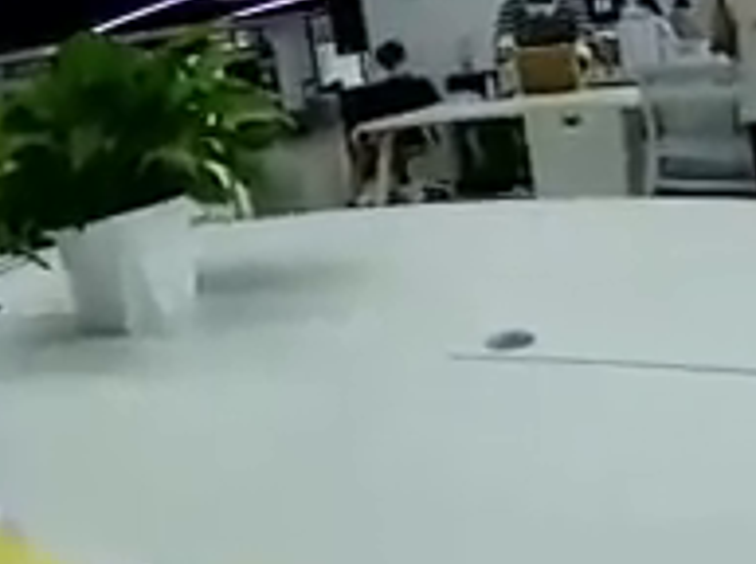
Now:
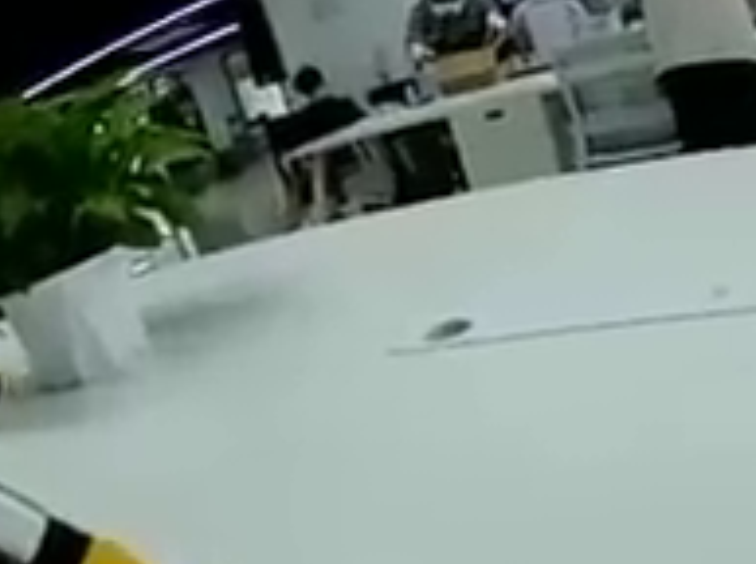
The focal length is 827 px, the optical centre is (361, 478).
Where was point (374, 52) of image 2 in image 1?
[459, 39]
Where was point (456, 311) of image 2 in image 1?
[519, 322]
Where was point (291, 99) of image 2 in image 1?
[370, 72]
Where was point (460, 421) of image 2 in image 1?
[508, 438]
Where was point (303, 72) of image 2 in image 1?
[386, 47]
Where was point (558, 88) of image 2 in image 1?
[639, 104]
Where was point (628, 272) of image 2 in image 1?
[694, 311]
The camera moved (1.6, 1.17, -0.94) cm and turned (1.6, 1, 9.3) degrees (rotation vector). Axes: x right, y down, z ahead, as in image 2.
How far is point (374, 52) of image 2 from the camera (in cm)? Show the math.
Same point in image 1: (459, 39)
Lens distortion: too large to triangulate
Estimated depth ≈ 489.7 cm
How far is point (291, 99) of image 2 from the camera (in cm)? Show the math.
Same point in image 1: (370, 72)
Lens distortion: too large to triangulate
Estimated depth ≈ 520.0 cm
